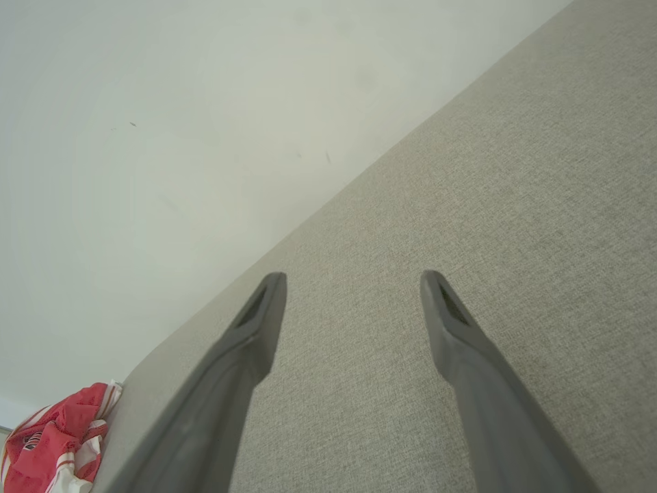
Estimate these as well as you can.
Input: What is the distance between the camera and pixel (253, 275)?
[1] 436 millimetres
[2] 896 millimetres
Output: [1] 436 millimetres
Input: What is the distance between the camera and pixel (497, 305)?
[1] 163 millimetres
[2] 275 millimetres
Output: [1] 163 millimetres
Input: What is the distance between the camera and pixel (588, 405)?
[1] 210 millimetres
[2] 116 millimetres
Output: [2] 116 millimetres
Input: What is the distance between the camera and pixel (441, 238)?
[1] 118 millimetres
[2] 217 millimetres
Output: [2] 217 millimetres
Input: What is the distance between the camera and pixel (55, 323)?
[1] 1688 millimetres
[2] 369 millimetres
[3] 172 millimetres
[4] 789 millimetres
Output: [4] 789 millimetres
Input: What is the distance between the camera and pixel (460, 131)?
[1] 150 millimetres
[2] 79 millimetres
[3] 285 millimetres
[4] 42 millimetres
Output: [3] 285 millimetres
